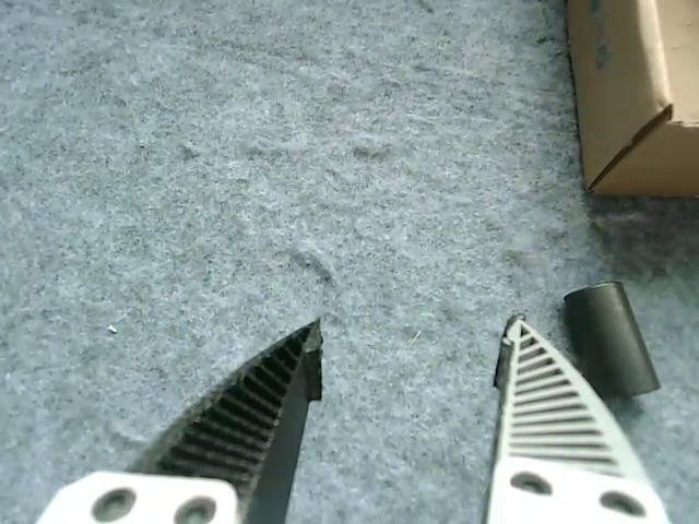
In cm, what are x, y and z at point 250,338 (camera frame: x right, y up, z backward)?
(-3.4, -2.7, -17.1)

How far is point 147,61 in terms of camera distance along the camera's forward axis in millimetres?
209

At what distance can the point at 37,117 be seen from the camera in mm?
205

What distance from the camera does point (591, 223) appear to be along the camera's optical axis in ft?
0.573

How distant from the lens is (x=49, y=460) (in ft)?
0.537

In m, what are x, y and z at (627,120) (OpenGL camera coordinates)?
(0.081, 0.041, -0.144)

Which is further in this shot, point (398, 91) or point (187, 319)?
point (398, 91)

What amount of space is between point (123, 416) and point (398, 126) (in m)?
0.143

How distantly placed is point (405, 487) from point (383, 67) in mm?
156

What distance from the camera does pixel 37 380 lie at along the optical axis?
17.2cm

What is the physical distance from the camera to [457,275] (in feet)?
0.565

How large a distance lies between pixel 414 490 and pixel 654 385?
78mm

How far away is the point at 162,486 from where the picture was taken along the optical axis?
7.6 centimetres

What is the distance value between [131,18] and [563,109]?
186 millimetres

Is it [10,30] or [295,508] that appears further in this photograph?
[10,30]

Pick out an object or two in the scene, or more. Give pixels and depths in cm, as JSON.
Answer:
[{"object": "box", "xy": [632, 99], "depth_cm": 14.0}, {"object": "sleeve", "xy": [609, 338], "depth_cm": 15.0}]

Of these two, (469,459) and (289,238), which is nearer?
(469,459)

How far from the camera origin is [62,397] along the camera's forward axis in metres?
0.170
